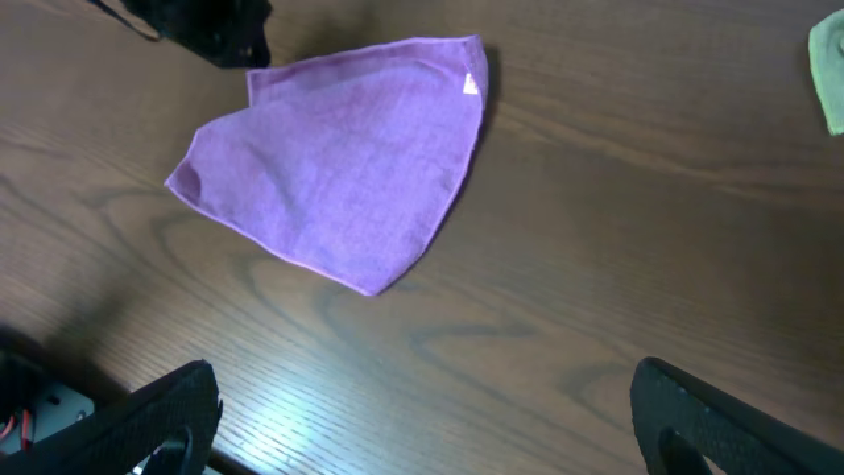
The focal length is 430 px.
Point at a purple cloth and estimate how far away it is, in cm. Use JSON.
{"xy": [326, 170], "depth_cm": 44.9}
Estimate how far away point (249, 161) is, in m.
0.467
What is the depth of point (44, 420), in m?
0.383
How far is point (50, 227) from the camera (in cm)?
48.1
